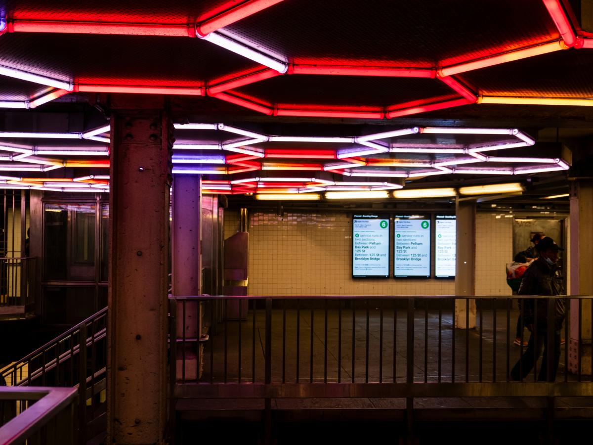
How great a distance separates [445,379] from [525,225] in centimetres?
857

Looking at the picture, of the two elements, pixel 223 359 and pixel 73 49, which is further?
pixel 223 359

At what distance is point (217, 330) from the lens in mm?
9688

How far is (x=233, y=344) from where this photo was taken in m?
7.88

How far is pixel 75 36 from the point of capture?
2.95m

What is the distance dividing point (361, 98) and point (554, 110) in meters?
1.75

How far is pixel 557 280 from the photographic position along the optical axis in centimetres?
568

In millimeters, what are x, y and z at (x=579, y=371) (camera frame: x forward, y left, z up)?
(4785, -2829, -1490)

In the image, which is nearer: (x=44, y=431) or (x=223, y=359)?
(x=44, y=431)

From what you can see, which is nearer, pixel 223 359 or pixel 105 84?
pixel 105 84

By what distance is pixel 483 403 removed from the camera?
17.2ft

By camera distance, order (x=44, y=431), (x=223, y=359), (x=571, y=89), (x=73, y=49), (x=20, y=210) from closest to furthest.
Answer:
(x=44, y=431) → (x=73, y=49) → (x=571, y=89) → (x=223, y=359) → (x=20, y=210)

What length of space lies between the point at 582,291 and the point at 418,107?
412cm

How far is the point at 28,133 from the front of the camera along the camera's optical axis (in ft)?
16.1

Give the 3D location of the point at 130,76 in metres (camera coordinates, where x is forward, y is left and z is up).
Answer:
(3.70, 1.28, 1.13)

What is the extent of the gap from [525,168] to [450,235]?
5666 mm

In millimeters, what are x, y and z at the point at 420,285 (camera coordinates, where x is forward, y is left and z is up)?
(12867, -3328, -1694)

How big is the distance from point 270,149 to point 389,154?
1724 mm

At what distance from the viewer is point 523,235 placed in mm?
12977

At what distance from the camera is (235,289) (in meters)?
10.4

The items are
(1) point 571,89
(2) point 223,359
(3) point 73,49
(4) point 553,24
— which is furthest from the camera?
(2) point 223,359

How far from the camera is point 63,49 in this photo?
312 centimetres

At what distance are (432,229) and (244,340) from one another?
6761 millimetres
